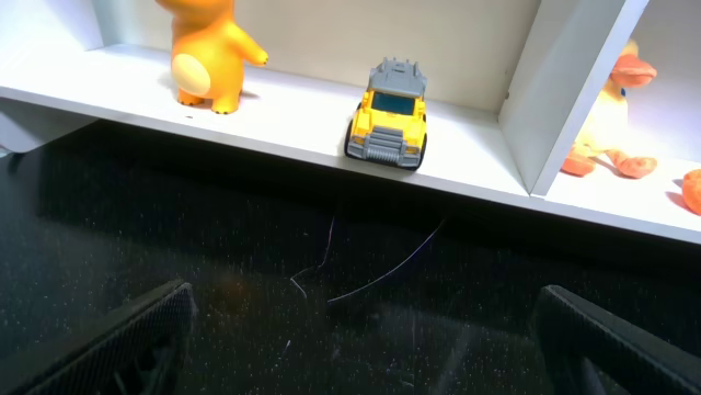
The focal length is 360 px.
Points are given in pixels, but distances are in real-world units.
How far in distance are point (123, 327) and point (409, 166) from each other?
0.230 m

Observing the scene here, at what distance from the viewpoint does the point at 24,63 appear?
388mm

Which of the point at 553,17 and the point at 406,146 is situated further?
the point at 553,17

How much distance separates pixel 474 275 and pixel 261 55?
0.287 metres

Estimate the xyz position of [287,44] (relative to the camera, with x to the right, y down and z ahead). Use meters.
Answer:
(-0.071, -0.196, 0.453)

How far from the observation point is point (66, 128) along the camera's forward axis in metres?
0.454

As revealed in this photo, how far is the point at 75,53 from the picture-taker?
0.439 m

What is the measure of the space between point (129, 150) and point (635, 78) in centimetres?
54.5

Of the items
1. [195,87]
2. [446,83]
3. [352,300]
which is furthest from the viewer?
[446,83]

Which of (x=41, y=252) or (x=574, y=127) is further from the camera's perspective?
(x=41, y=252)

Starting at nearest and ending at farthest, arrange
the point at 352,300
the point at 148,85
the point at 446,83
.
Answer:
the point at 352,300 < the point at 148,85 < the point at 446,83

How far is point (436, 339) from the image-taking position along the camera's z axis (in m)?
0.273

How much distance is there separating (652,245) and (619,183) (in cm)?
15.3

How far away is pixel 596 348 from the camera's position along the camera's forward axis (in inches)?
2.82

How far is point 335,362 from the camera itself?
0.248m

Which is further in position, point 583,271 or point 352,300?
point 583,271

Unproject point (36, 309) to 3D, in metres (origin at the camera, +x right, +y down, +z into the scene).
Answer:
(-0.221, 0.080, 0.254)

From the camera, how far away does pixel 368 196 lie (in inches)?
16.68

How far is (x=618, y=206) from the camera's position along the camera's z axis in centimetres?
29.3

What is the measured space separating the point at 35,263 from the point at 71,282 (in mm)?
41

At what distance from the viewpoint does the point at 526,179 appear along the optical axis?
300 millimetres

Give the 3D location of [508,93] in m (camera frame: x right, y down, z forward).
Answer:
(0.188, -0.118, 0.400)

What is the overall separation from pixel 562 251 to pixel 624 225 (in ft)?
0.335
